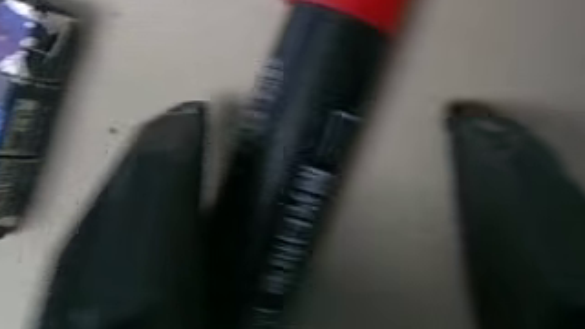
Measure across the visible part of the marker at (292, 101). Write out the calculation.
Real size ≈ 1.9 cm
Edges: (255, 88), (358, 126)
Size in the image = √((358 − 255)² + (126 − 88)²) = 110 px
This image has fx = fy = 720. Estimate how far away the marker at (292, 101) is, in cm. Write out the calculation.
Depth = focal length × real size / size in the image = 720 × 1.9 / 110 = 12.4 cm
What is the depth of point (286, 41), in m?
0.124
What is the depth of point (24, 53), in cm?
12.3
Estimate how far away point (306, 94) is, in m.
0.120
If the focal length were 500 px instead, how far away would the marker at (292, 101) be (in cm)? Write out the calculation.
Depth = focal length × real size / size in the image = 500 × 1.9 / 110 = 8.6 cm
